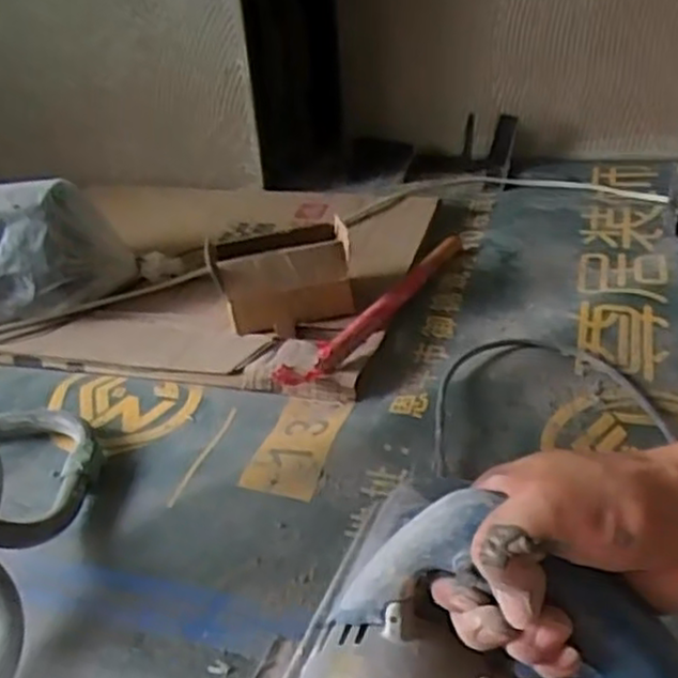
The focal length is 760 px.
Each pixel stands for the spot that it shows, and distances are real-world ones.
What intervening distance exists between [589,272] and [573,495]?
0.643 meters

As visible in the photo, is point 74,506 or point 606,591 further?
point 74,506

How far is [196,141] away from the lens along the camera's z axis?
3.607 ft

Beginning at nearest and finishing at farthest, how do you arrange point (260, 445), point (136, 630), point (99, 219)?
point (136, 630)
point (260, 445)
point (99, 219)

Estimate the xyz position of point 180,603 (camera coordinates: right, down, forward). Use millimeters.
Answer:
(-115, 192, 551)

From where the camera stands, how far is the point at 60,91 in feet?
3.693

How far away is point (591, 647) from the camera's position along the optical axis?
1.034 feet

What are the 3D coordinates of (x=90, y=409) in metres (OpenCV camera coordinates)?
(-0.249, 0.070, 0.761)

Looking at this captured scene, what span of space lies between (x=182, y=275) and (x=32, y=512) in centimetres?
35.1

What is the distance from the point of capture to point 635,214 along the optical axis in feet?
3.202

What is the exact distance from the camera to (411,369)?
0.765 metres

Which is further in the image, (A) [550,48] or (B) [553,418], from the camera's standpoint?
(A) [550,48]

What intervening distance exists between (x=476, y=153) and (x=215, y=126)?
15.36 inches

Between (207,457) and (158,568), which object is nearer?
(158,568)

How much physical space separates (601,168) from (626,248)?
0.735ft

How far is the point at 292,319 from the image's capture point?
0.808 meters

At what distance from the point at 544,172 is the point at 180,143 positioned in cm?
52.6

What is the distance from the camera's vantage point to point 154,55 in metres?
1.043

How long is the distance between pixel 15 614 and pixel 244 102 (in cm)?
73.3

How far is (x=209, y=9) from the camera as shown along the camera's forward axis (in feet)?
3.259

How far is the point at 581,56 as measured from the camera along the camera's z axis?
106.9cm

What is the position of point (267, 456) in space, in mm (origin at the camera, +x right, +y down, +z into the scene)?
(-63, 103, 671)

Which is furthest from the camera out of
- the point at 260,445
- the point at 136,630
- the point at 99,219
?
the point at 99,219
